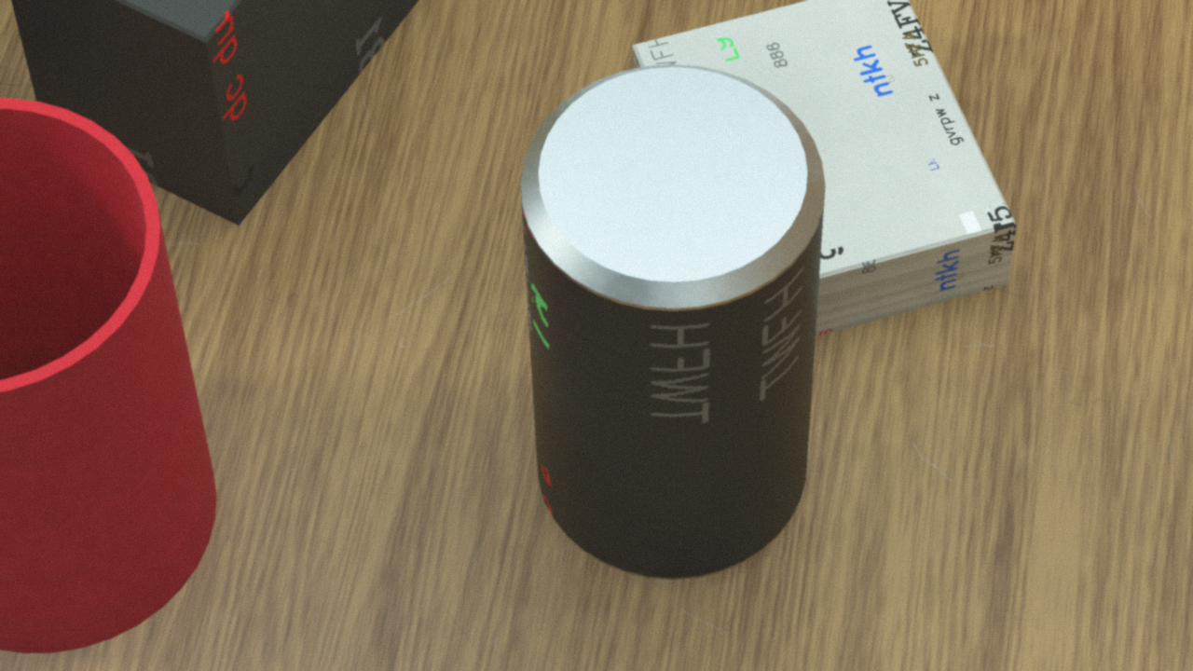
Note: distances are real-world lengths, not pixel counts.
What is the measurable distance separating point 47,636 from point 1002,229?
25.3 cm

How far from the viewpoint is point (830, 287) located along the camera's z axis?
2.717ft

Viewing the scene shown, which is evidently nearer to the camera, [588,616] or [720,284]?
[720,284]

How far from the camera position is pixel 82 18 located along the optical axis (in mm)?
829

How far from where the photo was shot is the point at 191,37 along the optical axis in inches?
31.78

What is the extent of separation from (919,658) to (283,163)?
21.6 centimetres

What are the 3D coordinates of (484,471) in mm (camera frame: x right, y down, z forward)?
(-28, 33, 824)

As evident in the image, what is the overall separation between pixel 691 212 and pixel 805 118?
0.141 meters

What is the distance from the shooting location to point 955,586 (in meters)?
0.804

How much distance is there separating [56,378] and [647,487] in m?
0.141

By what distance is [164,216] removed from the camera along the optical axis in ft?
2.854

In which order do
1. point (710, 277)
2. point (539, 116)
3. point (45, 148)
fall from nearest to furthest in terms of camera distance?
point (710, 277) → point (45, 148) → point (539, 116)

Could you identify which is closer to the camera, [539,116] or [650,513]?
[650,513]

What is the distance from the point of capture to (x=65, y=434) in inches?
28.63

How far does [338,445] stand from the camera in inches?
32.66

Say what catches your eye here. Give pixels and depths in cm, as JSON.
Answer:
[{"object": "can", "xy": [672, 316], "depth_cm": 71.0}]

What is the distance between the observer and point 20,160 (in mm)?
765

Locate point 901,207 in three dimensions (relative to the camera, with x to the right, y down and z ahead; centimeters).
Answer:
(7.6, -3.2, 83.4)
